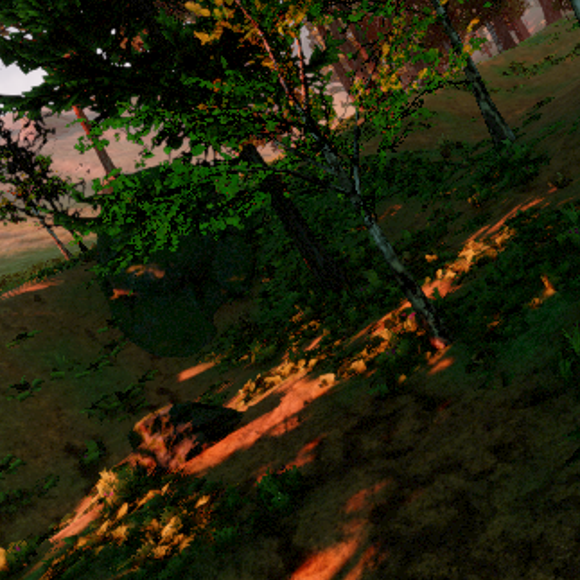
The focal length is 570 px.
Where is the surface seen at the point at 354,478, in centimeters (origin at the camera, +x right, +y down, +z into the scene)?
(69, 190, 586)

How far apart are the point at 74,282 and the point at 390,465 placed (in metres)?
13.6

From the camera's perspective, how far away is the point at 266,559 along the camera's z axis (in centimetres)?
542

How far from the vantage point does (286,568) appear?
17.1 ft

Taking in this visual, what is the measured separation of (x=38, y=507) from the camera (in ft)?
39.2

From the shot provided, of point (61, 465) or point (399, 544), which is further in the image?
point (61, 465)

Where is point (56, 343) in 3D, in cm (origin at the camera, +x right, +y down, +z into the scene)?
(-552, 128, 1542)

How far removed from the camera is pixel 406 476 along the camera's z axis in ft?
17.7

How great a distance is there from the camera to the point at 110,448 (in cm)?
1315

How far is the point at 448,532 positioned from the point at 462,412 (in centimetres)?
151

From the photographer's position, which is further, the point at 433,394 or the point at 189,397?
the point at 189,397

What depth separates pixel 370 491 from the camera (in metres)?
5.51

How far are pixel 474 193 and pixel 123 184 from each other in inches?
370

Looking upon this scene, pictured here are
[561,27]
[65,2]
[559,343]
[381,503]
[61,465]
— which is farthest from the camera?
[561,27]

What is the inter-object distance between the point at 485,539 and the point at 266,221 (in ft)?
47.3

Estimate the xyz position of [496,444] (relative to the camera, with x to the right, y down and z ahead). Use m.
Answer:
(1.86, 1.39, 4.96)

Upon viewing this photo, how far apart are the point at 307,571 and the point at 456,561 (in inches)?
56.6

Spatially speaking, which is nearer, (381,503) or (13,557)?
(381,503)

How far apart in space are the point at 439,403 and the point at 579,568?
2819 millimetres

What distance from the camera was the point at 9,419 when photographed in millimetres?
13523

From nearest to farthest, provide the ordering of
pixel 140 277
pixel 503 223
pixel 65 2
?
pixel 503 223 → pixel 65 2 → pixel 140 277

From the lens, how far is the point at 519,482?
441 cm

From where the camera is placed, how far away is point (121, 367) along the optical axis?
15.1 metres
